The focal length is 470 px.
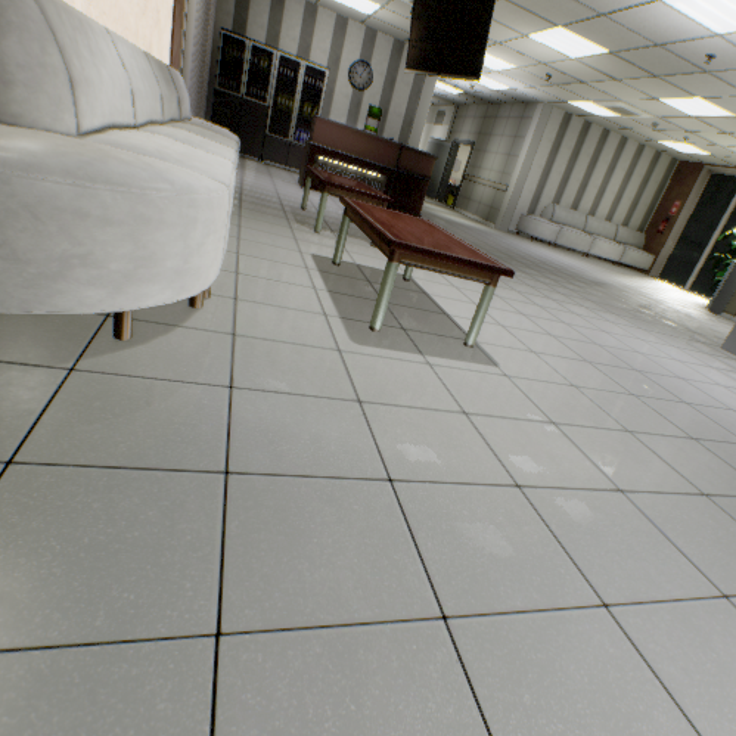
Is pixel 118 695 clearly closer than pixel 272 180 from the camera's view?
Yes

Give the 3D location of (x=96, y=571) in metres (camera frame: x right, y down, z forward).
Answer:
(-0.55, 0.42, 1.00)

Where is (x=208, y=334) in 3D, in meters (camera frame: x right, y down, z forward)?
(-0.70, -0.15, 2.17)

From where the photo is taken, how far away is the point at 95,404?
1.51 meters

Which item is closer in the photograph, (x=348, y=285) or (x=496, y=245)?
(x=348, y=285)

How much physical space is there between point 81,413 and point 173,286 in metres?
0.65

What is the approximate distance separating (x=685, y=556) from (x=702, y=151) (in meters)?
13.8

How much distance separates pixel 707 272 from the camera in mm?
12443

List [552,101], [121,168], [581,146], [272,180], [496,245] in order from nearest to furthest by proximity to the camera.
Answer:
[121,168]
[272,180]
[496,245]
[552,101]
[581,146]

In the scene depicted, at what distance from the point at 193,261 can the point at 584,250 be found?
13662 millimetres

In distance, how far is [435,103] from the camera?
1875cm

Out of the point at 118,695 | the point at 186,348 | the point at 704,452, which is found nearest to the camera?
the point at 118,695

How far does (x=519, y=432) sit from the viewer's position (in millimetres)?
2060

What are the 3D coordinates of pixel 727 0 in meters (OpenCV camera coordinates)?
(3.70, -3.76, 4.69)

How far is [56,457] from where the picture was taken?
1.27 meters

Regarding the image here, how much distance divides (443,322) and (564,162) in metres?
12.1

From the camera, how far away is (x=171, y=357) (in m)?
1.89

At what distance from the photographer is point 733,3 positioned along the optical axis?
15.4ft

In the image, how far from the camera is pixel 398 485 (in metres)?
1.50

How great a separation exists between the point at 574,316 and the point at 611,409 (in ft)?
8.22

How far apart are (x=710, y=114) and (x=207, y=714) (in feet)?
37.4

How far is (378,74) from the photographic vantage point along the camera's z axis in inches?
439
